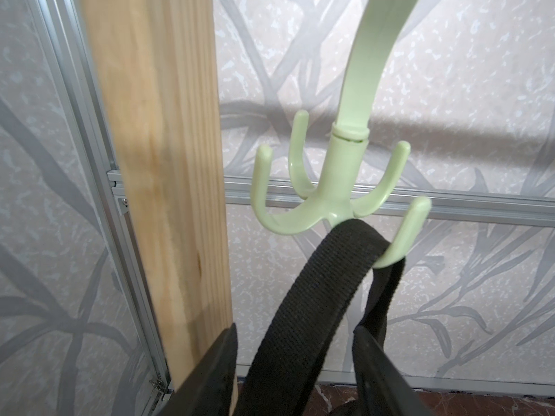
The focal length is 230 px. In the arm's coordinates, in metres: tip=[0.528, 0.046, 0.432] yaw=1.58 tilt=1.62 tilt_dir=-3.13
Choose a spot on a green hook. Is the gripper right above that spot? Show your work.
Green hook: at (341, 172)
Spot straight below the gripper: (295, 338)
Offset right in the picture ~ 0.015 m
Offset up in the picture ~ 0.025 m
Picture right, in the arm's axes = (cos(yaw), sin(yaw)) = (cos(1.58), sin(1.58)) = (-0.009, 1.000)
Picture up, in the arm's axes = (-sin(yaw), cos(yaw)) = (-1.000, -0.009)
Move = offset right * picture right + offset up * picture up = 0.015 * (-0.009, 1.000) + 0.025 * (-1.000, -0.009) = (-0.025, 0.015) m
Target = tip + move = (0.528, 0.046) + (-0.025, 0.015) = (0.503, 0.061) m
Length of the move = sqrt((-0.025)**2 + 0.015**2) = 0.029 m
Lined up (within 0.02 m)? 0.029 >= 0.02, so no
